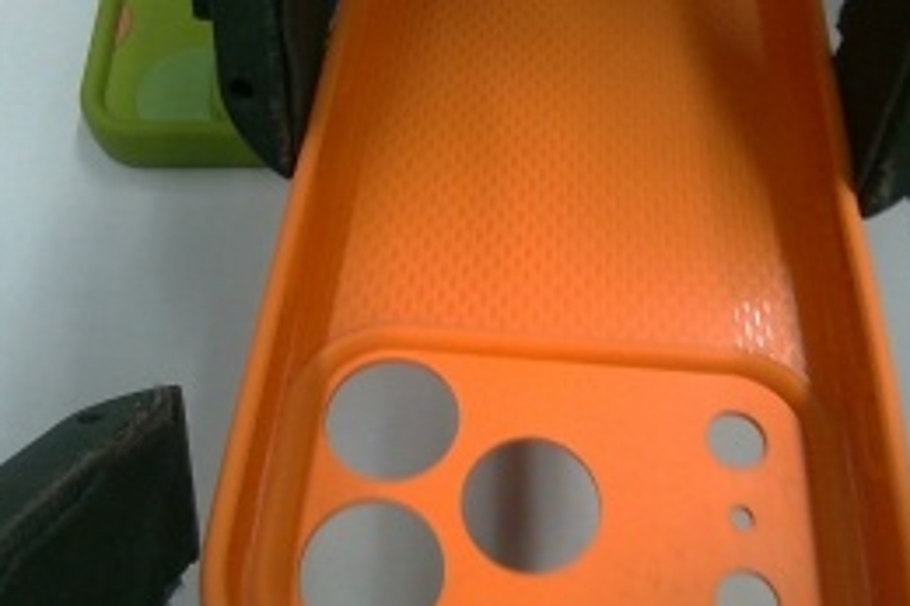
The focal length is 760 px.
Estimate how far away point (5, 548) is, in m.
0.055
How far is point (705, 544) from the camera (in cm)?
8.5
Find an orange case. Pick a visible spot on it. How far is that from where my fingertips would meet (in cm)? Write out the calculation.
Where the fingertips would meet: pixel (562, 407), depth ~ 11.2 cm
Orange case: pixel (572, 232), depth ~ 10.3 cm
Forward = object depth - fingertip depth = 10.3 - 11.2 = -0.9 cm
Right of the fingertips ~ 0.0 cm
Down from the fingertips ~ -2.4 cm
Straight-line distance = sqrt(forward**2 + right**2 + down**2) = sqrt((-0.9)**2 + 0.0**2 + (-2.4)**2) = 2.6 cm
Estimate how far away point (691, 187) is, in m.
0.107
